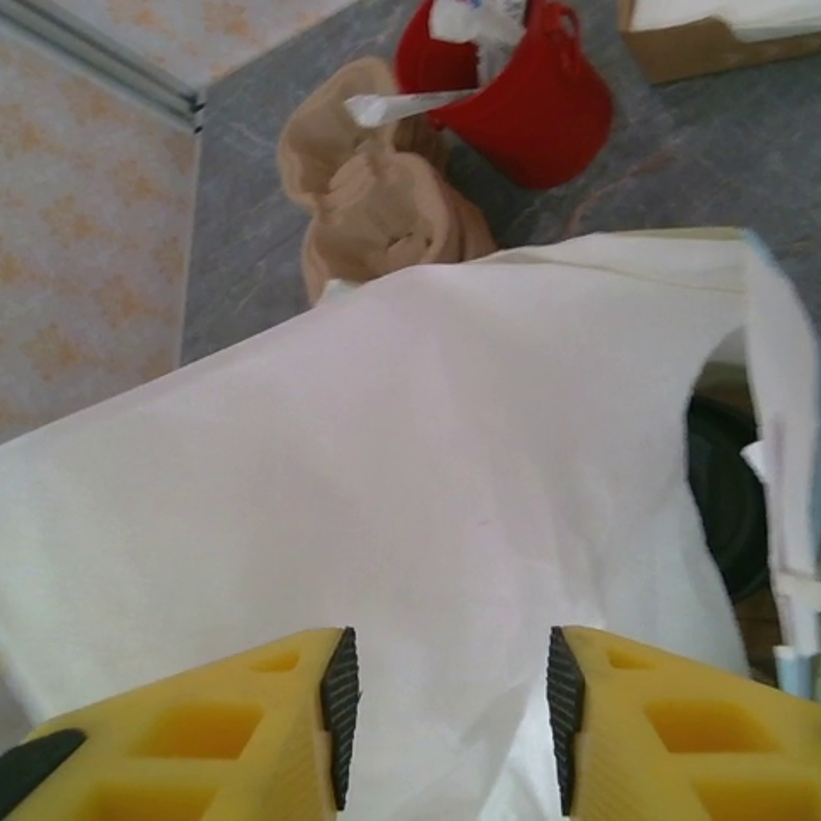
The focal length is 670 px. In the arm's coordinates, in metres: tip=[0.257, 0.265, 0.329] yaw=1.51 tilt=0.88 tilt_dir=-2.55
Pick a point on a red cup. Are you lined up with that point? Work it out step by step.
Red cup: pixel (539, 120)
Going straight down, the gripper lands at: (815, 575)
Error right in the picture ≈ -0.111 m
Error up in the picture ≈ 0.268 m
Picture right, in the arm's axes = (cos(yaw), sin(yaw)) = (cos(1.51), sin(1.51)) = (0.061, 0.998)
Picture up, in the arm's axes = (-sin(yaw), cos(yaw)) = (-0.998, 0.061)
Move = error right × picture right + error up × picture up = -0.111 × (0.061, 0.998) + 0.268 × (-0.998, 0.061) = (-0.274, -0.094) m
New position = tip + move = (0.257, 0.265) + (-0.274, -0.094) = (-0.017, 0.171) m
Distance to move = √((-0.274)² + (-0.094)²) = 0.290 m
Lined up (within 0.02 m)? 0.290 ≥ 0.02, so no
